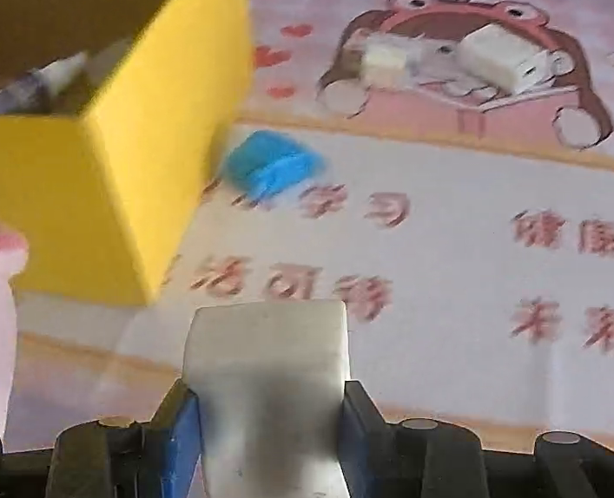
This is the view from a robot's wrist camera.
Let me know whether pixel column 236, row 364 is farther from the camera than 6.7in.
No.

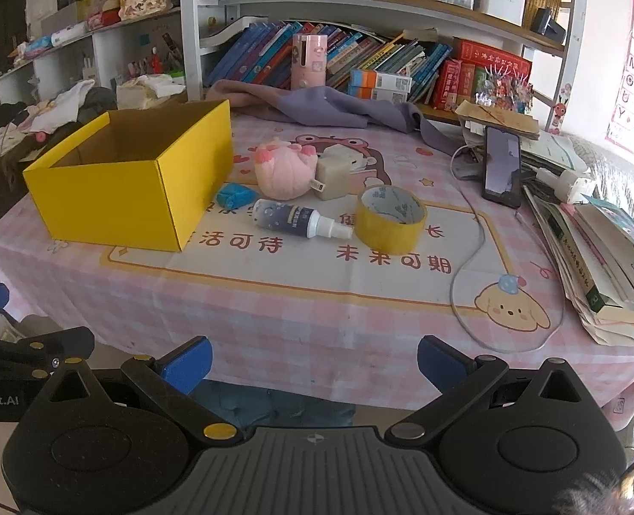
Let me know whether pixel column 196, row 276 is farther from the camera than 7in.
Yes.

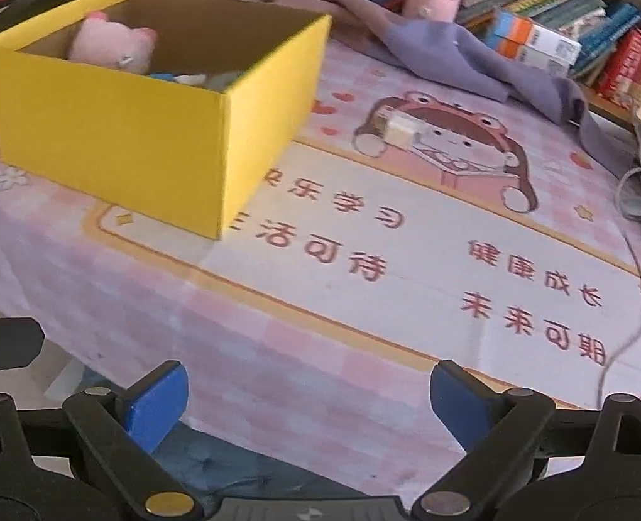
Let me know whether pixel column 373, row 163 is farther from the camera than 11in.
Yes.

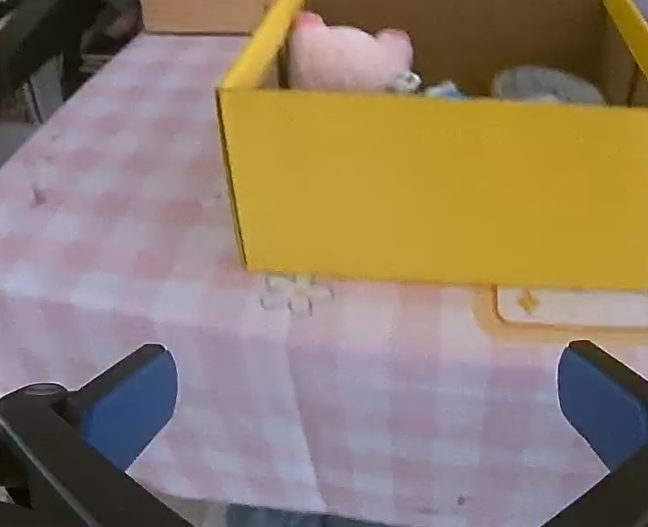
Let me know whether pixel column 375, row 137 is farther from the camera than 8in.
Yes.

